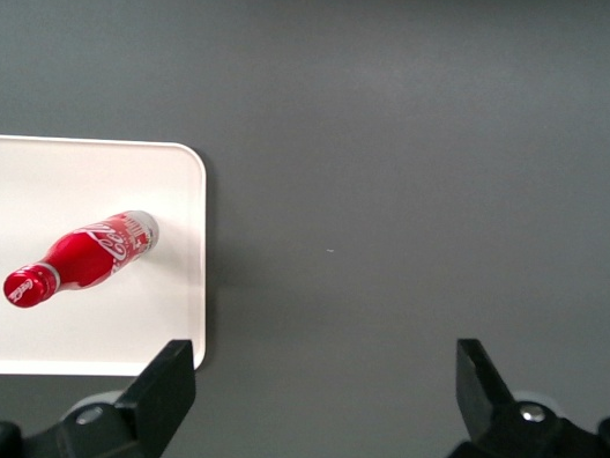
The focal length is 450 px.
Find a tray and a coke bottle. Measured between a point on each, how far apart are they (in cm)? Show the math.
Tray: at (43, 182), depth ≈ 48.3 cm
Coke bottle: at (83, 258), depth ≈ 36.3 cm
Gap in the image plane ≈ 13.3 cm
Depth gap = 48.3 - 36.3 = 12.0 cm
Distance = √(gap in the image plane² + depth gap²) = √(13.3² + 12.0²) = 17.9 cm
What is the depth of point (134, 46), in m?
0.471
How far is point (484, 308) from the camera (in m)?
0.533
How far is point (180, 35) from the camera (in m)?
0.473
